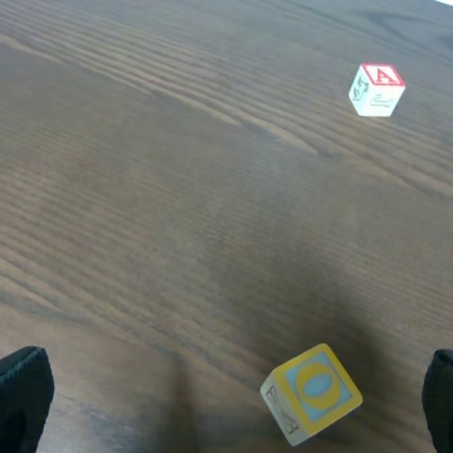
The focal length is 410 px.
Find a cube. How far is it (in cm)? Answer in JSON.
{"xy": [311, 394], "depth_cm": 17.0}
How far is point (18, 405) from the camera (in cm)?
8.2
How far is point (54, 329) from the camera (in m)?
0.202
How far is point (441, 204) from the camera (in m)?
0.291
